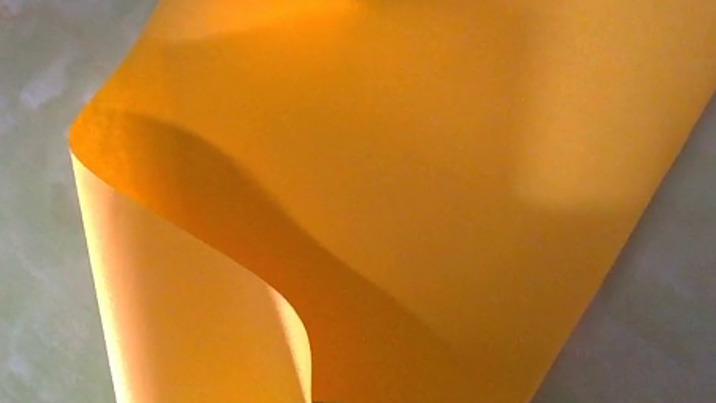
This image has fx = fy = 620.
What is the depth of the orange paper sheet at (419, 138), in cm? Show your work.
Actual span ≈ 11.1 cm
Edge pixels: (71, 145), (688, 133)
Span in the image = sqrt((688 - 71)^2 + (145 - 133)^2) = 617 px
Distance = focal length * actual span / span in the image = 620 * 11.1 / 617 = 11.2 cm
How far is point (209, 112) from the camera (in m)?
0.118
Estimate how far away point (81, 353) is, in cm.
12.9
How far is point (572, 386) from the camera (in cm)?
9.6
